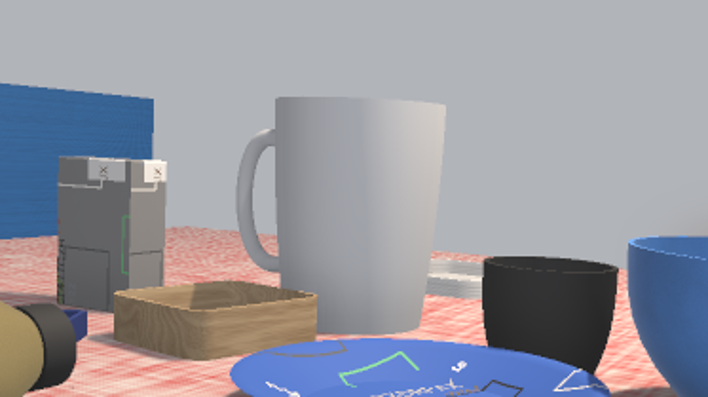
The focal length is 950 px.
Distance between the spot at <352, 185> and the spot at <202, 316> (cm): 11.3
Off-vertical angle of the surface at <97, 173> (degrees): 0
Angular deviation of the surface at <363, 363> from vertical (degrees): 59
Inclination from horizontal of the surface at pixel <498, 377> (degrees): 31
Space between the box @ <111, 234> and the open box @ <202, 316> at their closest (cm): 4.5
